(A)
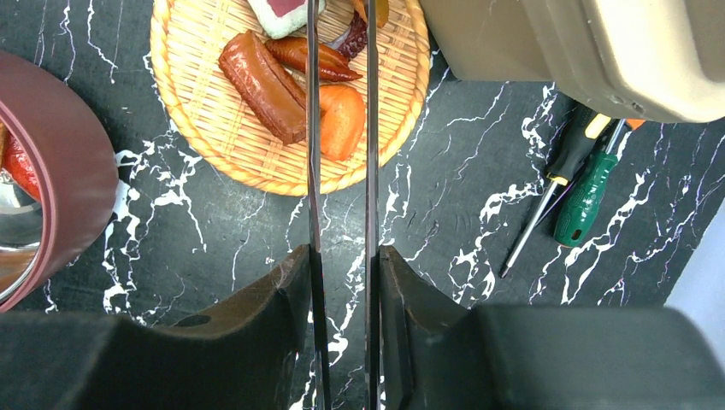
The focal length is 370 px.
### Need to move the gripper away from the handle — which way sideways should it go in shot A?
Left

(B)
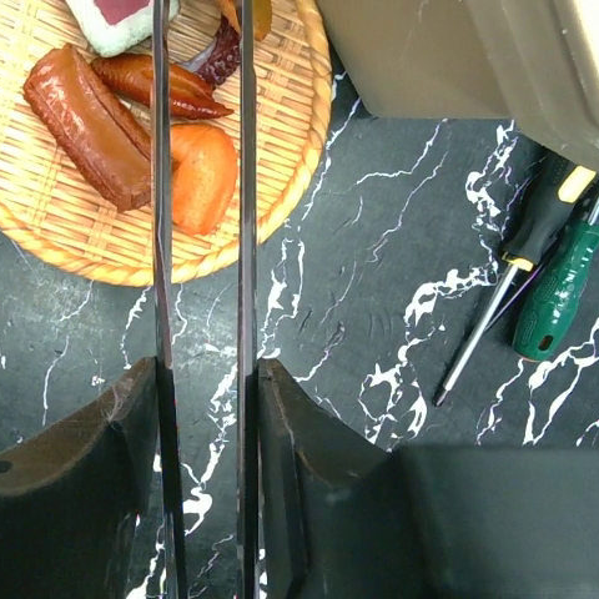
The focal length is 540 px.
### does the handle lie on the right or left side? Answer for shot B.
Right

